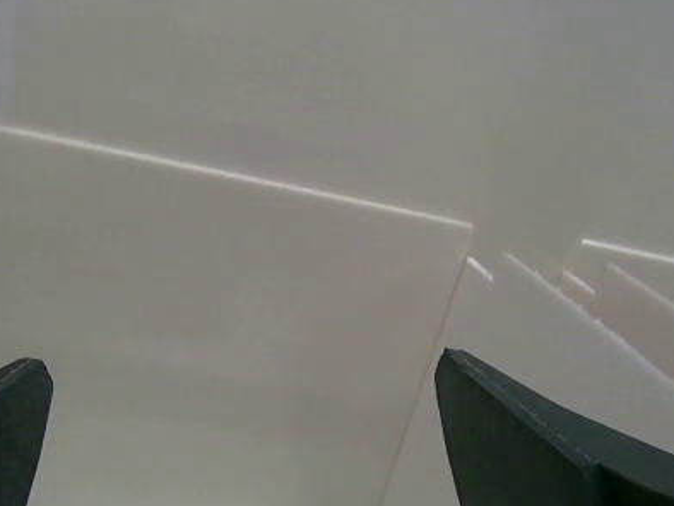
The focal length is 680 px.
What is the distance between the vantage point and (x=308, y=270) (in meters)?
0.792

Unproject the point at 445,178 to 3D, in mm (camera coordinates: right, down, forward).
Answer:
(120, -83, 782)

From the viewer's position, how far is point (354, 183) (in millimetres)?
768

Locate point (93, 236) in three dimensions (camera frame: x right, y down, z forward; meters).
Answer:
(-0.274, -0.019, 0.739)

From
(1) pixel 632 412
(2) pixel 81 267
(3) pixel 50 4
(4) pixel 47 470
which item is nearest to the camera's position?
(1) pixel 632 412

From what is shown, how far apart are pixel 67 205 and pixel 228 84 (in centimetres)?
22.1

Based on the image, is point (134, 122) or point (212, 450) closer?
point (134, 122)

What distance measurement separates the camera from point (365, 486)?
0.909 meters

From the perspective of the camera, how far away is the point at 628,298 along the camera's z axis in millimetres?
730

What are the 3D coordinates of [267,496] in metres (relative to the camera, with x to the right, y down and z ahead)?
(-0.093, 0.328, 0.892)

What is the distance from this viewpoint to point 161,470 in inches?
33.61

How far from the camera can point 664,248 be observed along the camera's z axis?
2.808 feet

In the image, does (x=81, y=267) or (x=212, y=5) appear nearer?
(x=212, y=5)

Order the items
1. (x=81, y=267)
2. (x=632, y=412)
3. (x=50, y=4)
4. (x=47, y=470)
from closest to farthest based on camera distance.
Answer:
(x=632, y=412)
(x=50, y=4)
(x=81, y=267)
(x=47, y=470)

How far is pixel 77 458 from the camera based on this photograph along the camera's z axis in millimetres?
829

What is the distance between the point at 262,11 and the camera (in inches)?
27.34

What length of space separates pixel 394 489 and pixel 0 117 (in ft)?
2.161

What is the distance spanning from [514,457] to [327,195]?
26.23 inches

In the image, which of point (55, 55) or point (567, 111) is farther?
point (567, 111)

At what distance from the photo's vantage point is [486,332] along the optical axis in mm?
738

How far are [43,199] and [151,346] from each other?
0.213 metres

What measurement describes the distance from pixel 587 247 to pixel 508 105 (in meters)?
0.201

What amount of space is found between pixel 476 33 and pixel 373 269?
0.913 feet
